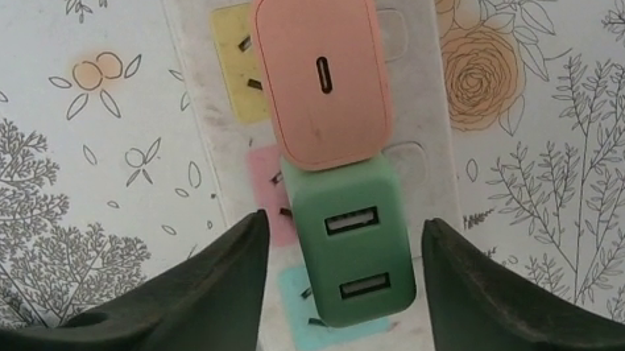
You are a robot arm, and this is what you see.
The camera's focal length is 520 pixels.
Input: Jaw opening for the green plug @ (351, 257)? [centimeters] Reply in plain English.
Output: The green plug @ (351, 257) measures 2.5 centimeters across.
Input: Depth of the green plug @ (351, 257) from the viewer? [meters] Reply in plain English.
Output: Along the camera's viewing axis, the green plug @ (351, 257) is 0.123 meters out.
